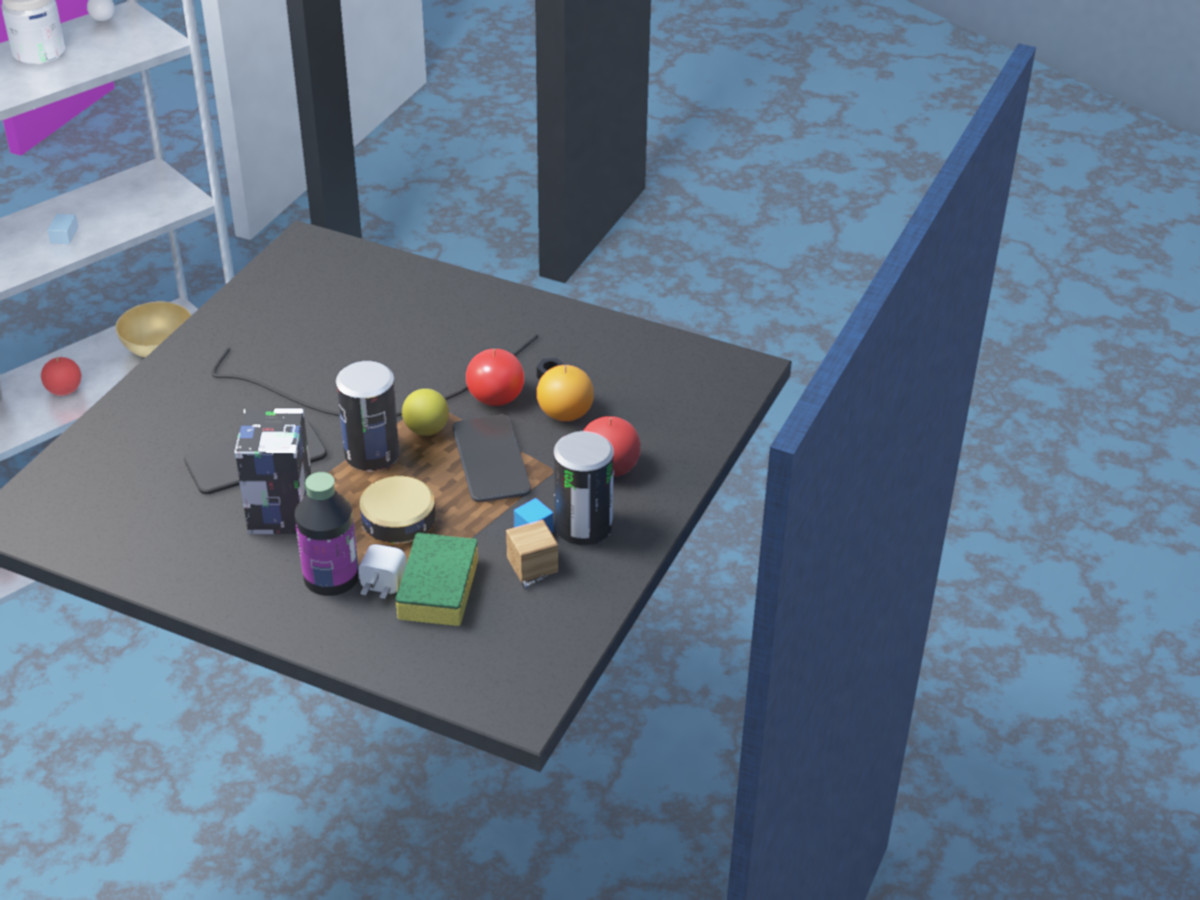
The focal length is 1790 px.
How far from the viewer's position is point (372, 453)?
2106 mm

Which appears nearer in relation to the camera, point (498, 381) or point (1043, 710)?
point (498, 381)

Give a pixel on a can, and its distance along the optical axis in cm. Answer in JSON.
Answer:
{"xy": [583, 488], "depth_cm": 197.4}

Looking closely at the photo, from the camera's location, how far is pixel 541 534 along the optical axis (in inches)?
78.20

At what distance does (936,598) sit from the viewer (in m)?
3.246

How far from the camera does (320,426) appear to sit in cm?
219.4

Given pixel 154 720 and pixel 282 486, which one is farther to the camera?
pixel 154 720

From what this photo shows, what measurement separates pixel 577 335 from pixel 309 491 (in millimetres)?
560

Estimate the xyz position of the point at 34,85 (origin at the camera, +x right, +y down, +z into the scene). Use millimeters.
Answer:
(-878, -566, 2772)

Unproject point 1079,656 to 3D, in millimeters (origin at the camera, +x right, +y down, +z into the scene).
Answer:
(843, 363, 3140)

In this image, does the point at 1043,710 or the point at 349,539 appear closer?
the point at 349,539

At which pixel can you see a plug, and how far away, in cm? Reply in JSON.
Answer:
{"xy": [382, 570], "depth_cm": 195.1}

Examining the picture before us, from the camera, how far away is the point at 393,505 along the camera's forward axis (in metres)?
2.033

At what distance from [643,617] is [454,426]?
1.100 meters

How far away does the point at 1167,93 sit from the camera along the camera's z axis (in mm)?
4525

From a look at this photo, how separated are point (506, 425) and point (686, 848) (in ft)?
3.103

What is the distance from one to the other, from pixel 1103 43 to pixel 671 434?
2896 millimetres

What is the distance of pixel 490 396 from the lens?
219.3cm

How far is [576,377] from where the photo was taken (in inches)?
85.57
